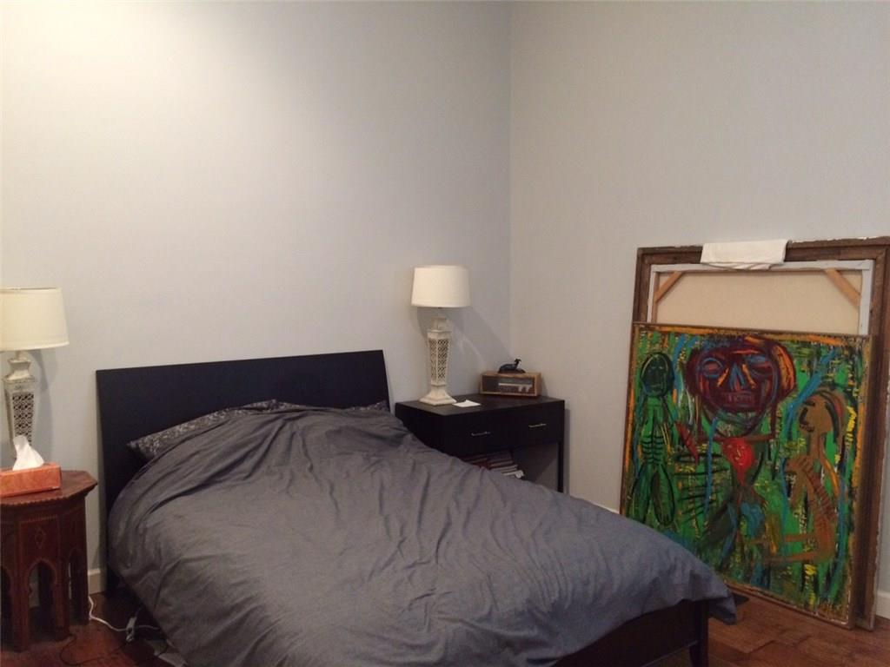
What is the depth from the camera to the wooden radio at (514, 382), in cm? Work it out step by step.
Edges: (480, 383), (541, 385)
True size across the view ≈ 39.9 cm
Apparent size = √((541 - 480)² + (385 - 383)²) = 61 px
Focal length ≈ 750 px
Distance = focal length · true size / apparent size = 750 · 39.9 / 61 = 490.6 cm
